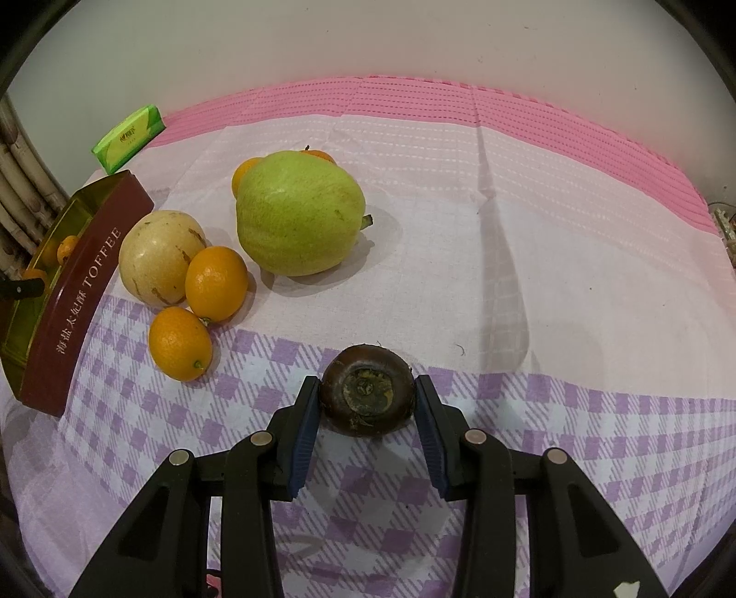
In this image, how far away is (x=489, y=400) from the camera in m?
0.11

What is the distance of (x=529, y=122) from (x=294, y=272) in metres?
0.32

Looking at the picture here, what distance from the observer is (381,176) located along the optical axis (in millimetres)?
189

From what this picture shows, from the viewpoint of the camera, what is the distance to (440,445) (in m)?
0.08

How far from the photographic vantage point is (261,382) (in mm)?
128

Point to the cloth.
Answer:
(552,257)

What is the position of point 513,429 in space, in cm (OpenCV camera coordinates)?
(6.2, 5.0, 10.0)

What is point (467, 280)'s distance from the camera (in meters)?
0.15

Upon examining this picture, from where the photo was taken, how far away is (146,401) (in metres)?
0.12

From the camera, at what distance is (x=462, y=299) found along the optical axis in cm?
14.2

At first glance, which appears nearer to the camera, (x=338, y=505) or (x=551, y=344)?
(x=338, y=505)

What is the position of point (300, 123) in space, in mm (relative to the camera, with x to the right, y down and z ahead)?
(-69, -197, 242)

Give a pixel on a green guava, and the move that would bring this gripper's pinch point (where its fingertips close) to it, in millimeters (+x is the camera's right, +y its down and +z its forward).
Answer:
(298, 212), offset (-29, -77, -21)

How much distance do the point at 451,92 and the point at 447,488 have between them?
1.295ft

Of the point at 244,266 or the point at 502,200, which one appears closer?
the point at 244,266

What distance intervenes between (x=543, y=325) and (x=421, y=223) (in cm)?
9.3

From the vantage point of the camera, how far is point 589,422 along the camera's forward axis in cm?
10.4

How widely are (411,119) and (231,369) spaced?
271 mm

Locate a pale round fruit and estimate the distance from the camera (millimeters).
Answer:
(159, 255), 122 millimeters

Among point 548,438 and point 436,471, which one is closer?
point 436,471
